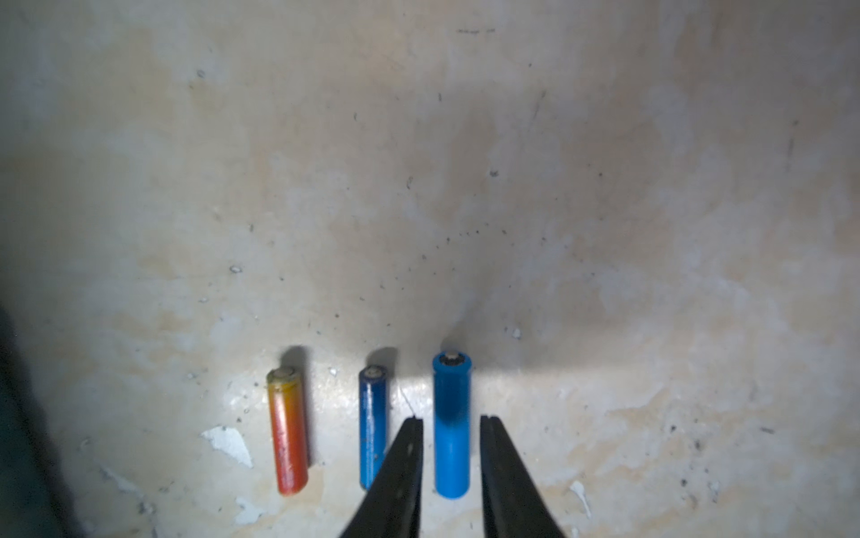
- Looking at this picture, how long is the bright blue battery located at (452, 365)?
[A] 2.0 inches [B] 7.8 inches [C] 3.9 inches
- A
- Okay, and how long is the orange-yellow battery located at (282, 379)?
[A] 1.1 inches [B] 1.7 inches
- B
- Confirm or deny: the bright blue battery located at (452, 365) is wider than 1.1 inches.
[A] No [B] Yes
- A
- I'd like the distance from the camera to the bright blue battery located at (452, 365).
[A] 8.2 inches [B] 5.8 inches [C] 4.1 inches
- C
- Tell me how far into the scene the orange-yellow battery located at (282, 379) sits, measured from the camera.
[A] 1.8 inches [B] 18.0 inches [C] 3.9 inches [D] 8.4 inches
- C
